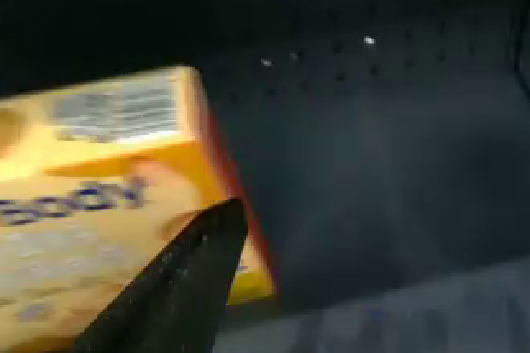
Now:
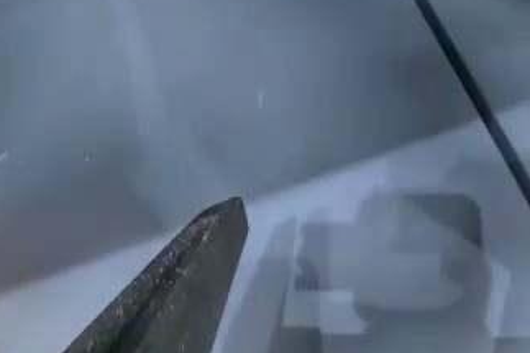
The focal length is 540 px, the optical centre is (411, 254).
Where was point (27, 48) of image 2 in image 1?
[315, 158]
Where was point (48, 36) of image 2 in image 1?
[328, 152]
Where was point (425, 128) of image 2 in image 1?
out of view
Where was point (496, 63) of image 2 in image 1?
out of view
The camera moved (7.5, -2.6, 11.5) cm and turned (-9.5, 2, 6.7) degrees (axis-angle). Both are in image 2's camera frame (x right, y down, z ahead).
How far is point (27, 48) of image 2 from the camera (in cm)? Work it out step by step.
In image 1: (315, 158)
Lens distortion: too large to triangulate
Estimated depth ≈ 22.2 cm
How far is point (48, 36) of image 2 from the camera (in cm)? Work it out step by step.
In image 1: (328, 152)
Lens distortion: too large to triangulate
Estimated depth ≈ 22.4 cm
